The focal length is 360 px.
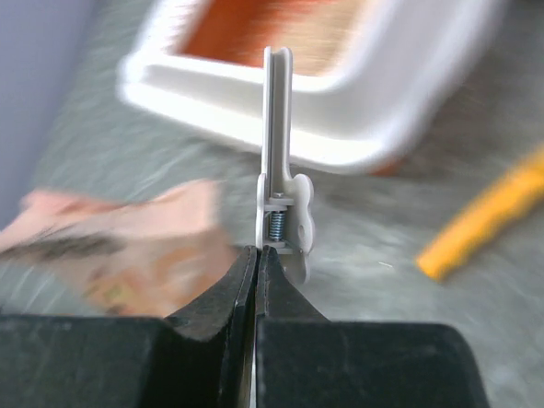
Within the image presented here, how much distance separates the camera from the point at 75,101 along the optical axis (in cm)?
72.8

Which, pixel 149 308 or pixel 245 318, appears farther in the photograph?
pixel 149 308

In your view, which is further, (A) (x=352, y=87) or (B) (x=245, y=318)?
(A) (x=352, y=87)

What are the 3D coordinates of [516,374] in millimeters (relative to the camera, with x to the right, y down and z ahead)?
(180, 125, 261)

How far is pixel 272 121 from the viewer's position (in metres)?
0.151

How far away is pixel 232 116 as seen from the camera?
32.5 cm

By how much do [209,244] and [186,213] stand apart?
0.102ft

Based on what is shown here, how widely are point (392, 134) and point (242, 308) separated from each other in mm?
202

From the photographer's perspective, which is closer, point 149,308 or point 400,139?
point 400,139

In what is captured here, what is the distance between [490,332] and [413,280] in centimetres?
6.8

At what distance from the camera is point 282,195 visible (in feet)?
0.507

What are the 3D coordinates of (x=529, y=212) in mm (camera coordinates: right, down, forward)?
(208, 7, 288)

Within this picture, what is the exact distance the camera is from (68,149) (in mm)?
682

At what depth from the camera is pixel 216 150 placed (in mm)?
485

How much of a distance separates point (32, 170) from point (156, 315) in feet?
1.913

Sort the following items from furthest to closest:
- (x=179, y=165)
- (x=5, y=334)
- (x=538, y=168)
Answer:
(x=179, y=165)
(x=538, y=168)
(x=5, y=334)

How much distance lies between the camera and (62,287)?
1.842 feet

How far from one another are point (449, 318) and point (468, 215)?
8.7 cm

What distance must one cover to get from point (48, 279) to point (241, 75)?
1.706 ft

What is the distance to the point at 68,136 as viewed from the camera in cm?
69.6

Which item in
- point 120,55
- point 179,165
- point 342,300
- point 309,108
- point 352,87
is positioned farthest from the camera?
point 120,55

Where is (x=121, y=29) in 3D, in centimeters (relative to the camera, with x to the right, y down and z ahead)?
(-30.1, -34.9, 72.3)

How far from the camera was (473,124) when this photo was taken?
331 millimetres
